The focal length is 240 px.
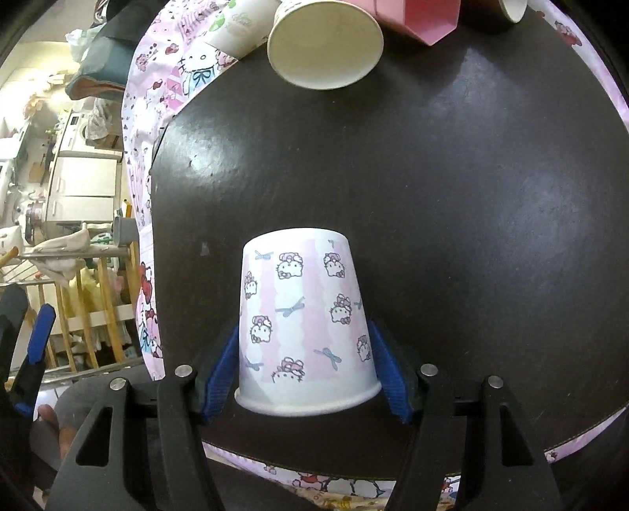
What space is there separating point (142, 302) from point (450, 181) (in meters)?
0.38

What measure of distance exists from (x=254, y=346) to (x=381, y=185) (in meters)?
0.10

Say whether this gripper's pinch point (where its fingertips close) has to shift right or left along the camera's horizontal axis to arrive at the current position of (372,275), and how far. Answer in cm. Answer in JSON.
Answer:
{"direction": "right", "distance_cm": 3.6}

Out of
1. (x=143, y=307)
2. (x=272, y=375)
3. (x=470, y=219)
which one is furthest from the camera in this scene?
(x=143, y=307)

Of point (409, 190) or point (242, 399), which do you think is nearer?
point (242, 399)

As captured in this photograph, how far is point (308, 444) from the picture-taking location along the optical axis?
140 mm

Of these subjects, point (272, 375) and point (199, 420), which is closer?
point (199, 420)

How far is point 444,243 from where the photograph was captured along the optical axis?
0.11m

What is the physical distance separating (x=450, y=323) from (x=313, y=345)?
7.8cm

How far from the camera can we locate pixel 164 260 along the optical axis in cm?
24.4

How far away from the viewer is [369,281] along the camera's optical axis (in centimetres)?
13.1

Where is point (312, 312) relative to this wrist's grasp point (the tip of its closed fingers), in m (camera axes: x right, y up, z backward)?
(0.002, 0.018, 0.043)

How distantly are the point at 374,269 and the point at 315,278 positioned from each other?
5.1 cm

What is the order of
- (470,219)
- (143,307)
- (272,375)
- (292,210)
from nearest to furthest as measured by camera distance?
(272,375) → (470,219) → (292,210) → (143,307)

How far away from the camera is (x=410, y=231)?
4.68 inches

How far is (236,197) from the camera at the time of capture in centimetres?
18.3

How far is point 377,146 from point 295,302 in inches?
3.99

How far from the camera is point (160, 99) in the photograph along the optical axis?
25.3cm

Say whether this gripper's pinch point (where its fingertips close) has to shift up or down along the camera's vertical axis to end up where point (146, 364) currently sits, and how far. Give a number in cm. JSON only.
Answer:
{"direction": "down", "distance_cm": 10.9}

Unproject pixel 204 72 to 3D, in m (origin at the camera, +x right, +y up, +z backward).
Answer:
(-0.128, 0.241, -0.220)

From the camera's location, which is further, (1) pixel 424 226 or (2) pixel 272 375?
(1) pixel 424 226

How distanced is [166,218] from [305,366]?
0.801 feet

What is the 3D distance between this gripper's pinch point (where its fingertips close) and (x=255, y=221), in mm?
87

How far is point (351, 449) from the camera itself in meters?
0.12

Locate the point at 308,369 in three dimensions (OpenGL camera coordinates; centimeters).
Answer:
(0.1, -3.7, -7.7)

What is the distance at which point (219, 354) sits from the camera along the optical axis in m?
0.08

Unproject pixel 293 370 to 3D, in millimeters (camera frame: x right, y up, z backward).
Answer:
(-4, -37, -78)
